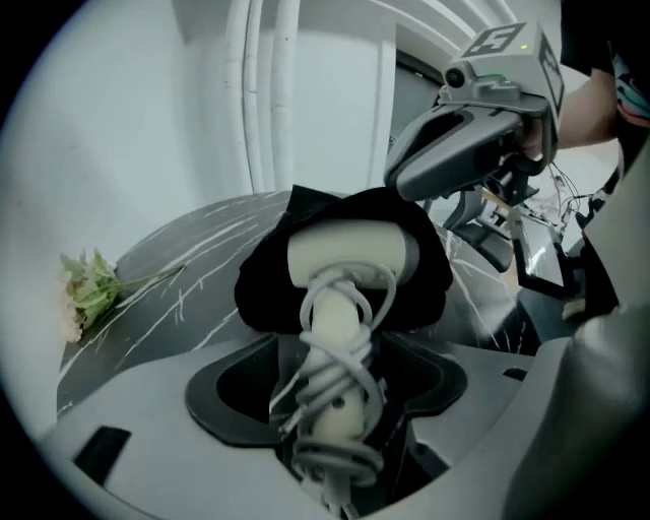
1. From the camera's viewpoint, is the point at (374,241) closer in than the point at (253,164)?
yes
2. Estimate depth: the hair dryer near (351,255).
The hair dryer near (351,255) sits about 10.4 centimeters away.
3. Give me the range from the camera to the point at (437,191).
It's roughly 7.8 centimeters from the lens.
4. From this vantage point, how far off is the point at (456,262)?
Roughly 20.8 centimeters.
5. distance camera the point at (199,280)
Close to 16.6 centimeters.
